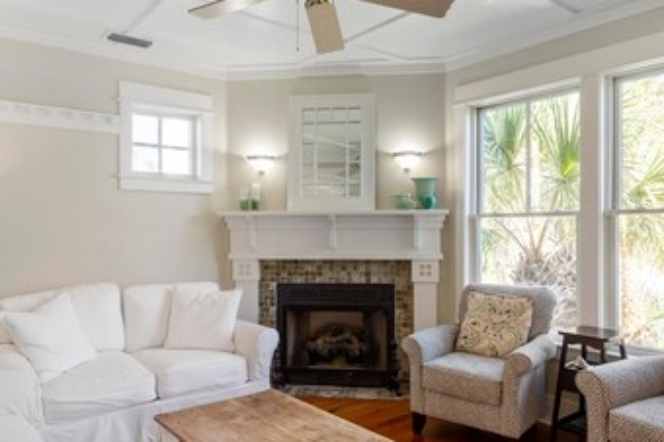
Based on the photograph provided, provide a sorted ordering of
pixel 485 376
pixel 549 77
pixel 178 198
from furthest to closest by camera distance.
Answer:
pixel 178 198
pixel 549 77
pixel 485 376

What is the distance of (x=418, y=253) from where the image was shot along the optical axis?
4255 mm

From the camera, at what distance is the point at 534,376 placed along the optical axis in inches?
121

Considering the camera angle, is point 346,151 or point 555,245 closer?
point 555,245

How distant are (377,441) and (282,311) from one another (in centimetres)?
246

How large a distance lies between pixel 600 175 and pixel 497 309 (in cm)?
109

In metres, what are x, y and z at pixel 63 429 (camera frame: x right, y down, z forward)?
(-1.43, 1.11, 2.89)

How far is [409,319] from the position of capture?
170 inches

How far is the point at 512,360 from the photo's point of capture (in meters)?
2.96

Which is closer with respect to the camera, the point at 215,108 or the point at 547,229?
the point at 547,229

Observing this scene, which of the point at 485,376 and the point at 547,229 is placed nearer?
the point at 485,376

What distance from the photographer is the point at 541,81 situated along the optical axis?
3676mm

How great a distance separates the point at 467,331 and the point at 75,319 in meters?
2.53

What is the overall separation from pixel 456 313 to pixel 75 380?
8.84 feet

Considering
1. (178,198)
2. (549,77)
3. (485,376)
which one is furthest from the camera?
(178,198)

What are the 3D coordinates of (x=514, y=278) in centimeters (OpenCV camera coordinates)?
(137, 44, 397)

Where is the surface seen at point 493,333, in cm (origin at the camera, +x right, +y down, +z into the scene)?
(105, 73, 343)

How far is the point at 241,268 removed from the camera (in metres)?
4.51

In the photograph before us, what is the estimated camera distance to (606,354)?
3.17 m

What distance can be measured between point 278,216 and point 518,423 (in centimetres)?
239

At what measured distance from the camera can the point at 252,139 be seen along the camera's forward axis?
4.61 metres

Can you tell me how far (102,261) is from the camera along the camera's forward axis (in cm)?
405

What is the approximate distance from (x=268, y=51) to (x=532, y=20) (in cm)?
191
